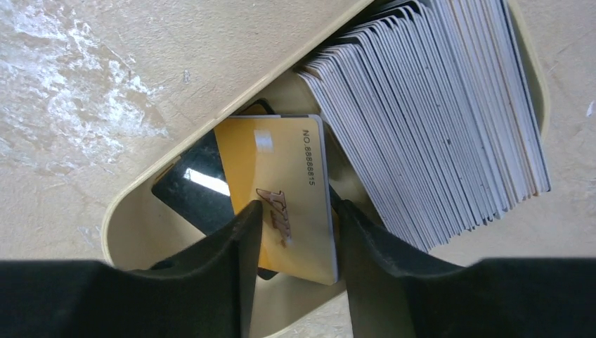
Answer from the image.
(1) Determine the left-right offset of the gold card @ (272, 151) from the fingertips. Use a full sentence.
Solution: To be in line with the gold card, the fingertips should slide 0.5 inches left.
(2) How much reach is still needed along the approach axis to get level with the gold card? Use a full sentence.
Solution: The forward offset of the gold card from the gripper's fingertips along the gripper's pointing direction is 0.3 inches.
